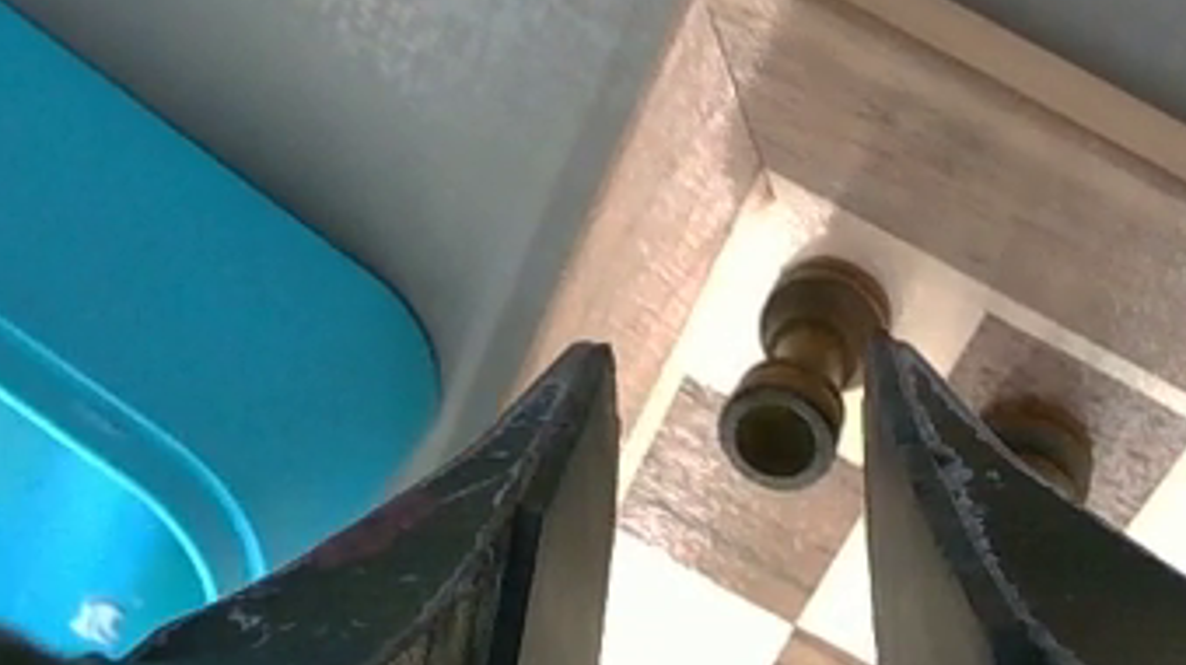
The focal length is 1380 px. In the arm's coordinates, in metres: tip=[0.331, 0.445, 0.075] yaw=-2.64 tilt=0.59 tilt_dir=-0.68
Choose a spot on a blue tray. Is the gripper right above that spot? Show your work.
Blue tray: at (1, 362)
Going straight down, the gripper lands at: (773, 312)
Offset right in the picture ≈ -0.098 m
Offset up in the picture ≈ -0.012 m
Picture right, in the arm's axes = (cos(yaw), sin(yaw)) = (cos(-2.64), sin(-2.64)) = (-0.877, -0.481)
Picture up, in the arm's axes = (-sin(yaw), cos(yaw)) = (0.481, -0.877)
Move = offset right × picture right + offset up × picture up = -0.098 × (-0.877, -0.481) + (-0.012) × (0.481, -0.877) = (0.080, 0.058) m
Target = tip + move = (0.331, 0.445) + (0.080, 0.058) = (0.411, 0.503) m
Distance to move = √(0.080² + 0.058²) = 0.099 m
Lined up (within 0.02 m)? 0.099 ≥ 0.02, so no
